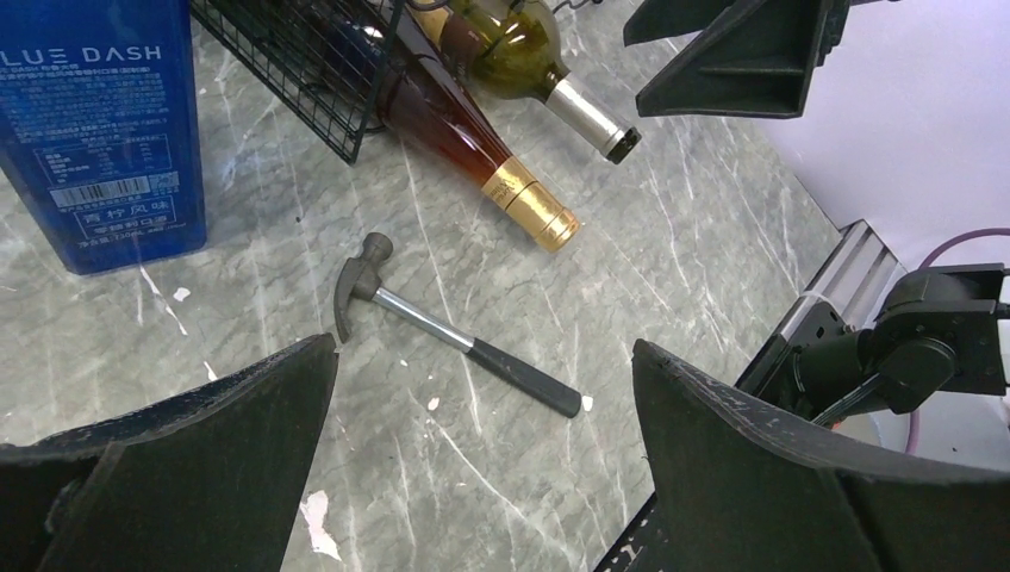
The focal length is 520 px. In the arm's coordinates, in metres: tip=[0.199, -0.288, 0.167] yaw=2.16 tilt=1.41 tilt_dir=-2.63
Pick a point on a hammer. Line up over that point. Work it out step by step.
Hammer: pixel (522, 375)
Where the gripper would land: (361, 447)
Offset right in the image ≈ 0.087 m
Offset up in the image ≈ 0.049 m
Image right, in the arm's axes = (cos(yaw), sin(yaw)) = (cos(2.16), sin(2.16)) = (-0.556, 0.831)
Image up, in the arm's axes = (-sin(yaw), cos(yaw)) = (-0.831, -0.556)
Move = offset right × image right + offset up × image up = 0.087 × (-0.556, 0.831) + 0.049 × (-0.831, -0.556) = (-0.089, 0.045) m
Goal = tip + move = (0.199, -0.288) + (-0.089, 0.045) = (0.110, -0.243) m
Length of the move = √((-0.089)² + 0.045²) = 0.100 m
Lined up before moving (within 0.02 m)? 0.100 ≥ 0.02, so no
